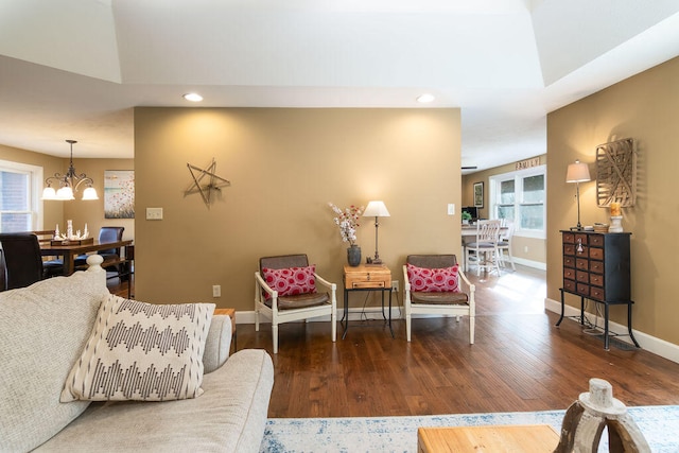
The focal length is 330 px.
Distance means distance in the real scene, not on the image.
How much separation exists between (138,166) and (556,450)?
3.92 m

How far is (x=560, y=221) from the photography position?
3.74 metres

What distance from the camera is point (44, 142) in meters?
5.07

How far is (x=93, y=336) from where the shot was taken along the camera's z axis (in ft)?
4.21

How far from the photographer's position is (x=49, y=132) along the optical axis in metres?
4.42

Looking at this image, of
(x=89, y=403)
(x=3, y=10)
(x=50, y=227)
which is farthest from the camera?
(x=50, y=227)

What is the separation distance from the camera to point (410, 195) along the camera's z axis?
3607 millimetres

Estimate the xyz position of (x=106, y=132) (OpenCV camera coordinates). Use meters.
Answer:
(-3.11, -1.26, 4.39)

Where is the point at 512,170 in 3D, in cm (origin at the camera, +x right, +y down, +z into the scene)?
(387, -125, 733)

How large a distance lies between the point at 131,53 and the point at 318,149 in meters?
1.82

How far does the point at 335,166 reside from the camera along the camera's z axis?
3.57 metres

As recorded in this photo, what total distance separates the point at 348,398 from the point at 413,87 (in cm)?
257

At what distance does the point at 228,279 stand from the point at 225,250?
0.31m

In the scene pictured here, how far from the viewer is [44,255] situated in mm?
3713

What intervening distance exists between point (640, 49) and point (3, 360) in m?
3.90

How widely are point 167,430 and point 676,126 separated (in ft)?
12.3

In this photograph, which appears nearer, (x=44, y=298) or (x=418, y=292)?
(x=44, y=298)

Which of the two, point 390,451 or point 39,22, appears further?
point 39,22

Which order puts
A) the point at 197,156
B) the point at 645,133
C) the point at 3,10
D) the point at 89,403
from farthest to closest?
the point at 197,156, the point at 645,133, the point at 3,10, the point at 89,403

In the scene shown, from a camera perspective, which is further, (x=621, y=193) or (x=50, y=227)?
(x=50, y=227)

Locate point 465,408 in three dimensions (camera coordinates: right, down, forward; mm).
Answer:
(738, 1071, 1929)

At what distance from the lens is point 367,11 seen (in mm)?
2590

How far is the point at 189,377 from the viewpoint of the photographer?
1.26 m
